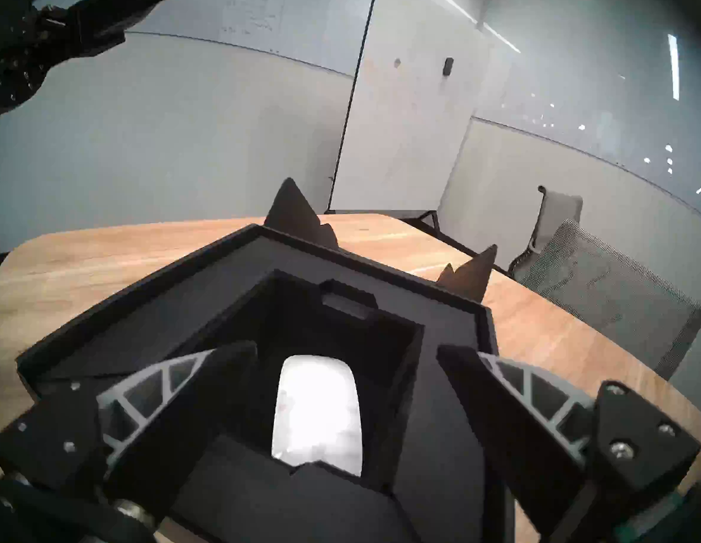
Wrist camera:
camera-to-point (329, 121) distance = 1.911 meters
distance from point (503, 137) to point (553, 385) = 2.755 meters
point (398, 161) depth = 2.111 meters
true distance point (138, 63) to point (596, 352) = 2.024 meters
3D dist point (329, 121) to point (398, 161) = 0.579 meters
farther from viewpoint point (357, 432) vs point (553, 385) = point (357, 432)
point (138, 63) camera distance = 1.131 meters
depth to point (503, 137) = 2.250 meters
